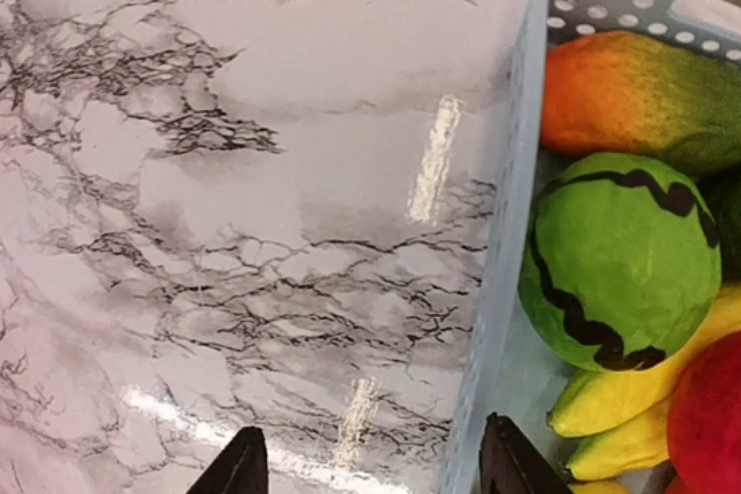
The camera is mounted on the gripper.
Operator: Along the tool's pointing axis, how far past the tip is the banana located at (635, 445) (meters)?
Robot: 0.035 meters
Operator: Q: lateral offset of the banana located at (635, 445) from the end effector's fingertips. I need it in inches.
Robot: 4.4 inches right
